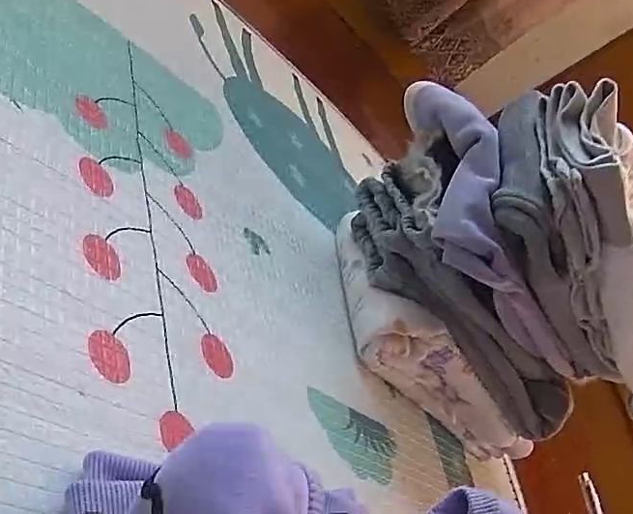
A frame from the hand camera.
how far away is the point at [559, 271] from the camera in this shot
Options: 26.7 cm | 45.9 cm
45.9 cm
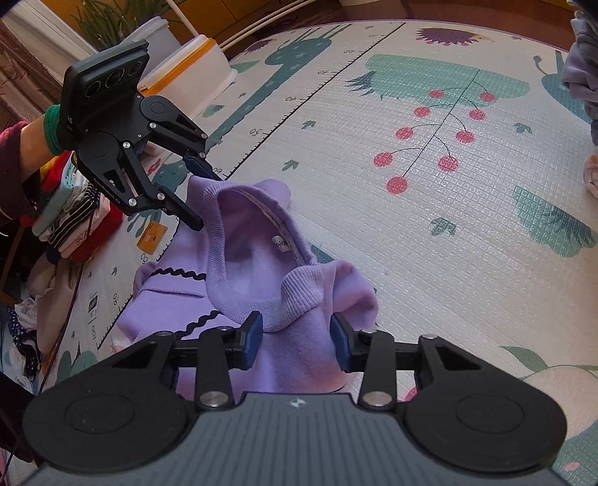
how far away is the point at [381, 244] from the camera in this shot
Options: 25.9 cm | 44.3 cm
25.9 cm
